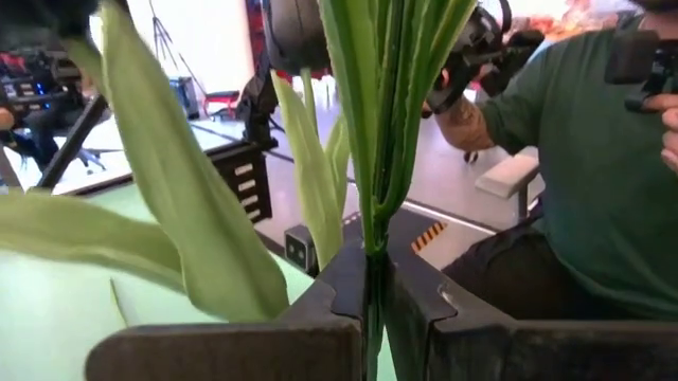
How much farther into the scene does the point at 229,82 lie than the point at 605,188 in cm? 364.5 cm
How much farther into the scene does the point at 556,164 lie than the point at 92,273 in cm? 25.5 cm
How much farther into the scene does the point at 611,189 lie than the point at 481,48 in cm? 16.9 cm
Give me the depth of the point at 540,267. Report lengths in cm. 74.3 cm
